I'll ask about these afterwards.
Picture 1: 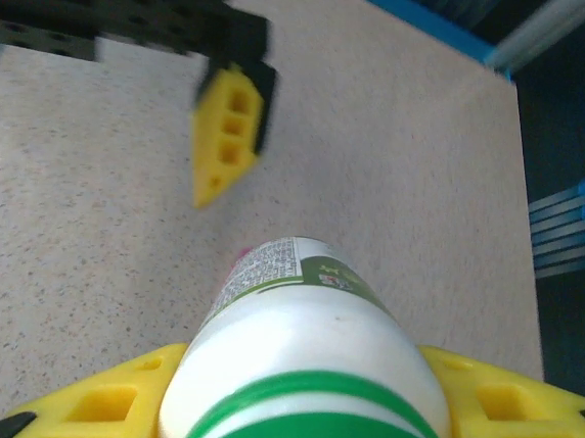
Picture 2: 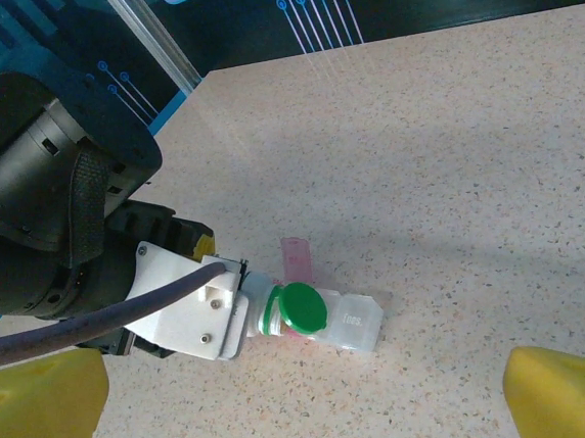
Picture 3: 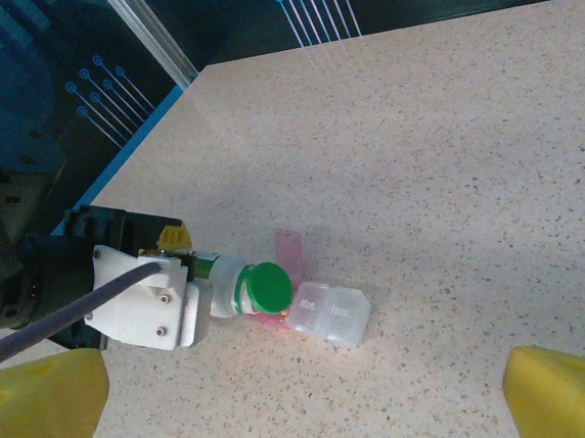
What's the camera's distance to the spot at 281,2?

approximately 60.3 centimeters

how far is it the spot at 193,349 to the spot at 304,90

approximately 37.4 centimeters

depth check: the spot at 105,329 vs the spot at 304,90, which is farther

the spot at 304,90

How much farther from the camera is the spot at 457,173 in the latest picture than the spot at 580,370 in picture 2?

27.0 centimeters

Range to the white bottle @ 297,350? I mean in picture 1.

approximately 5.8 centimeters

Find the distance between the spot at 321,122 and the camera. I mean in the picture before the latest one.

approximately 51.2 centimeters

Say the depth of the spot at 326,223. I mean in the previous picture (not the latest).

approximately 39.5 centimeters

